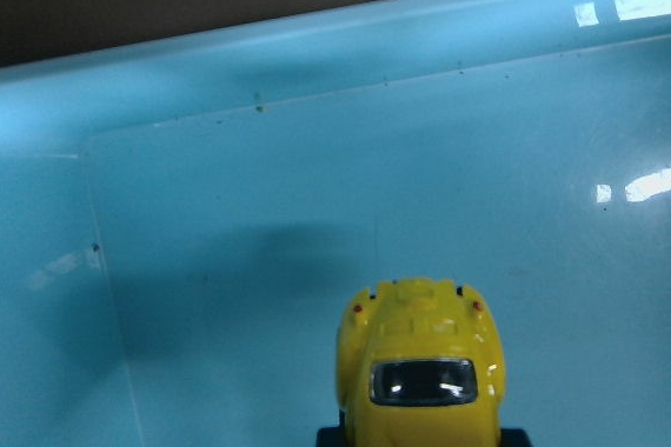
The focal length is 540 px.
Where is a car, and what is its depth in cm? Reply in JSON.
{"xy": [420, 365], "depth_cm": 11.9}
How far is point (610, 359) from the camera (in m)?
0.232
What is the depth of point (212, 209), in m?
0.228
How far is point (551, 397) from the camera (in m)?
0.233
